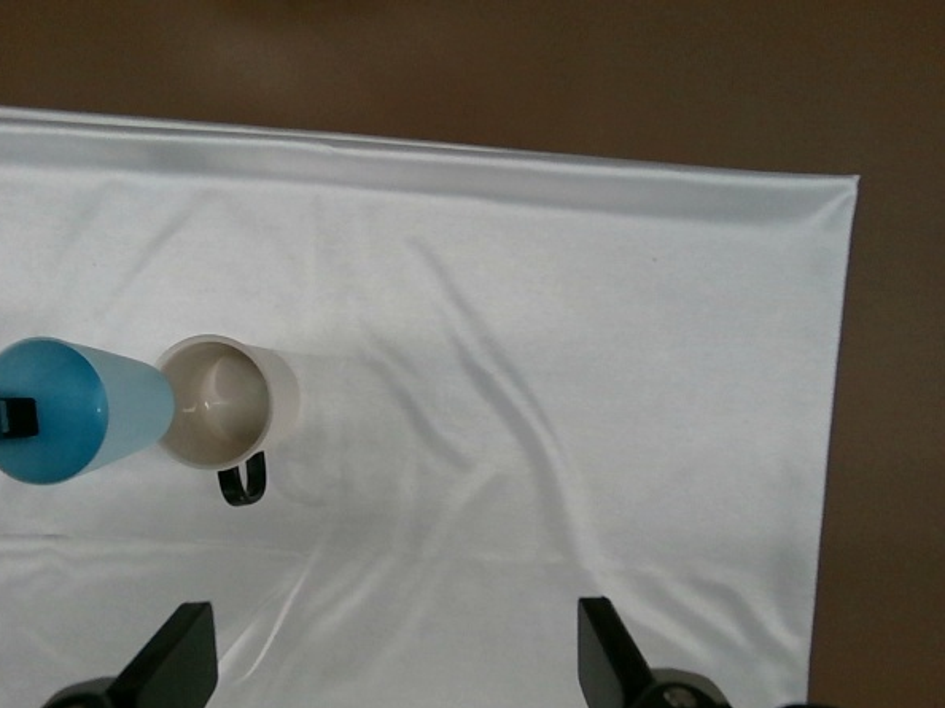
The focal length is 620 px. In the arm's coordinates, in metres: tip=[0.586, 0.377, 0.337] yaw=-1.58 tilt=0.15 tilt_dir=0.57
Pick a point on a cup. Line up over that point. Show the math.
Cup: pixel (70, 409)
Spot straight below the gripper: (456, 460)
Gap right in the image ≈ -0.185 m
Gap up in the image ≈ 0.050 m
Image right, in the arm's axes = (cos(yaw), sin(yaw)) = (cos(-1.58), sin(-1.58)) = (-0.009, -1.000)
Image up, in the arm's axes = (-sin(yaw), cos(yaw)) = (1.000, -0.009)
Move = gap right * image right + gap up * image up = -0.185 * (-0.009, -1.000) + 0.050 * (1.000, -0.009) = (0.052, 0.185) m
Target = tip + move = (0.586, 0.377) + (0.052, 0.185) = (0.638, 0.562) m
Distance to move = sqrt(0.052^2 + 0.185^2) = 0.192 m
Lined up already (within 0.02 m)? 0.192 >= 0.02, so no
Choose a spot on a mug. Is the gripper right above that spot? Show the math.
Mug: pixel (229, 403)
Spot straight below the gripper: (456, 460)
Gap right in the image ≈ -0.185 m
Gap up in the image ≈ 0.048 m
Image right, in the arm's axes = (cos(yaw), sin(yaw)) = (cos(-1.58), sin(-1.58)) = (-0.009, -1.000)
Image up, in the arm's axes = (-sin(yaw), cos(yaw)) = (1.000, -0.009)
Move = gap right * image right + gap up * image up = -0.185 * (-0.009, -1.000) + 0.048 * (1.000, -0.009) = (0.050, 0.185) m
Target = tip + move = (0.586, 0.377) + (0.050, 0.185) = (0.636, 0.562) m
Distance to move = sqrt(0.050^2 + 0.185^2) = 0.192 m
Lined up (within 0.02 m)? 0.192 >= 0.02, so no
